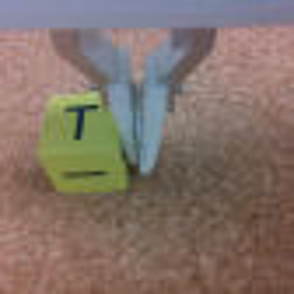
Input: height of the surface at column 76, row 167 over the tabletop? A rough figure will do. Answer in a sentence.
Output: Measured up from the tabletop, the surface at column 76, row 167 is at 17 mm.
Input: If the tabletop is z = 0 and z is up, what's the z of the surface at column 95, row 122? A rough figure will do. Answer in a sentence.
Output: The surface at column 95, row 122 is 28 mm above the tabletop.
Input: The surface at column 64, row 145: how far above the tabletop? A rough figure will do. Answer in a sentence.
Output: Measured up from the tabletop, the surface at column 64, row 145 is at 28 mm.
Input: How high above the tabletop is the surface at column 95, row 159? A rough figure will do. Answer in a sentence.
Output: Relative to the tabletop, the height of the surface at column 95, row 159 is 24 mm.
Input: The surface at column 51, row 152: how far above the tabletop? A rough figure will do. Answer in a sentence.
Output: The surface at column 51, row 152 is 27 mm above the tabletop.
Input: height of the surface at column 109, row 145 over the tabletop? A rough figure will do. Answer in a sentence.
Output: Measured up from the tabletop, the surface at column 109, row 145 is at 30 mm.
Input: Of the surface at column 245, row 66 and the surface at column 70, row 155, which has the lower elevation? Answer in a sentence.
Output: Of the surface at column 245, row 66 and the surface at column 70, row 155, the surface at column 245, row 66 is lower.
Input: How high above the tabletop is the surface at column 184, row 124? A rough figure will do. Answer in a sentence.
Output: The surface at column 184, row 124 is 0 mm above the tabletop.
